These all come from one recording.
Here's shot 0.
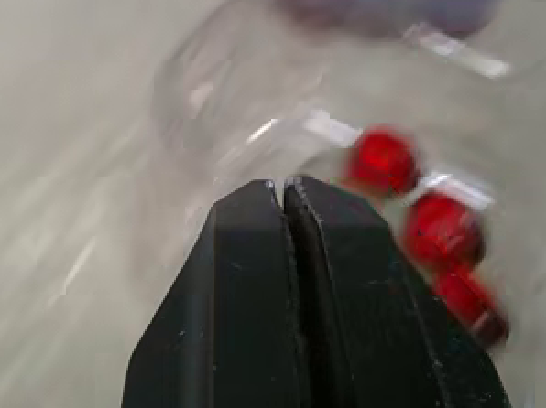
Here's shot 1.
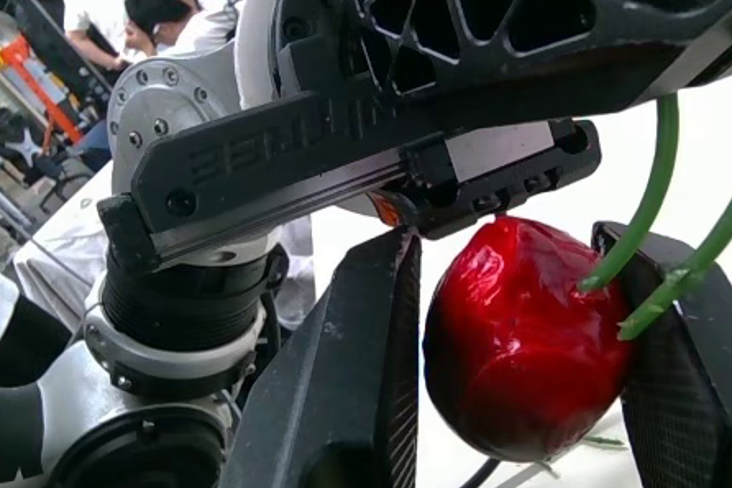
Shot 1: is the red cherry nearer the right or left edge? right
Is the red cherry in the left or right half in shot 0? right
